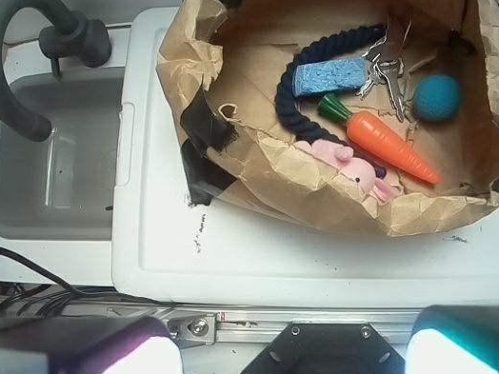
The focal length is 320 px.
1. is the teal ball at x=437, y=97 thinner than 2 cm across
no
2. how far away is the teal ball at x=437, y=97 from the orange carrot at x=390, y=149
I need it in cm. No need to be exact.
around 6 cm
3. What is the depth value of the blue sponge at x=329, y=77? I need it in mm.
around 274 mm
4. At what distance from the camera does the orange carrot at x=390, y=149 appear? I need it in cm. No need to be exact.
around 27 cm
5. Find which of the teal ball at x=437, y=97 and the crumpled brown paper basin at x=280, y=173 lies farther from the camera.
the teal ball
